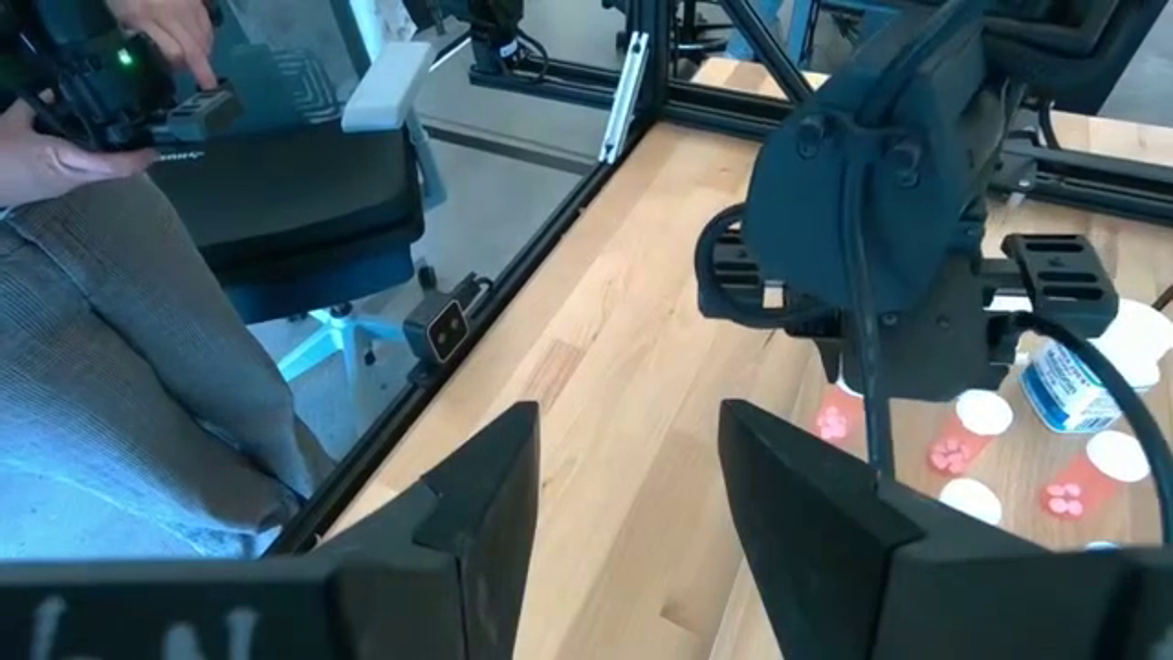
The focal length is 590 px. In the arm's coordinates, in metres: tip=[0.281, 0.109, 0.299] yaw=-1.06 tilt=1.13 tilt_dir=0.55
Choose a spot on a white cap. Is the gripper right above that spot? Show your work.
White cap: at (1113, 448)
Where the gripper would land: below the image
Error right in the image ≈ 0.257 m
Error up in the image ≈ 0.108 m
Image right, in the arm's axes = (cos(yaw), sin(yaw)) = (cos(-1.06), sin(-1.06)) = (0.489, -0.872)
Image up, in the arm's axes = (-sin(yaw), cos(yaw)) = (0.872, 0.489)
Move = error right × image right + error up × image up = 0.257 × (0.489, -0.872) + 0.108 × (0.872, 0.489) = (0.220, -0.171) m
Target = tip + move = (0.281, 0.109) + (0.220, -0.171) = (0.501, -0.062) m
Length of the move = √(0.220² + (-0.171)²) = 0.279 m
Lined up (within 0.02 m)? 0.279 ≥ 0.02, so no
